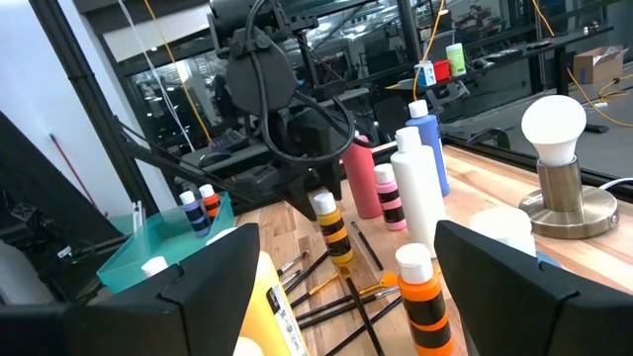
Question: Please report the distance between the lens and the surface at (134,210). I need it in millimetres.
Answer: 715 millimetres.

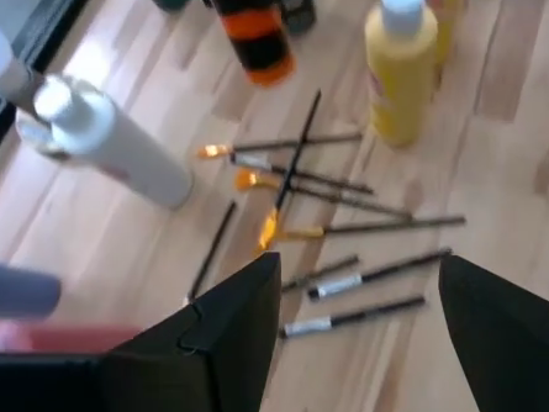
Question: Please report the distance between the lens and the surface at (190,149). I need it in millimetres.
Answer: 442 millimetres.

